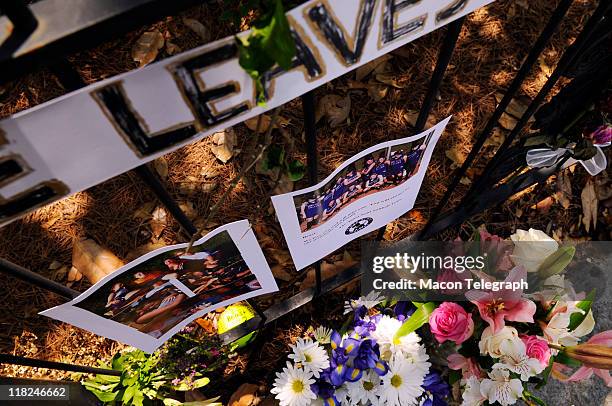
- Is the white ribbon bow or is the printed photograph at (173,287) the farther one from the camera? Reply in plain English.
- Of the white ribbon bow and the printed photograph at (173,287), the more remote from the camera is the white ribbon bow.
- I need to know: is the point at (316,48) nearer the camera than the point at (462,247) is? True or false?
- True.
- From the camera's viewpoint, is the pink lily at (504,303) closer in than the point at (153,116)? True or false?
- False.
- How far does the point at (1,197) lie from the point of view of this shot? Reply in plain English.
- The point at (1,197) lies at roughly 61 cm from the camera.
